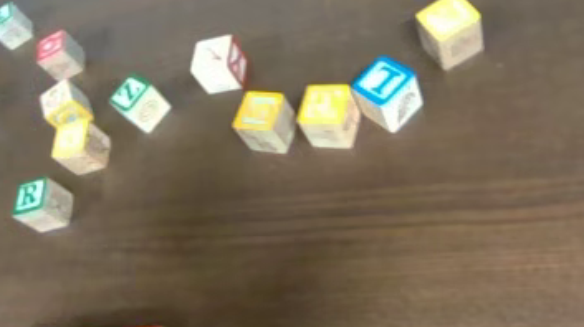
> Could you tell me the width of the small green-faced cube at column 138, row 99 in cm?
4.1 centimeters
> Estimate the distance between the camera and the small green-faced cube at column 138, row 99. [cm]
42.8 centimeters
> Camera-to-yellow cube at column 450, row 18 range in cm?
34.6 centimeters
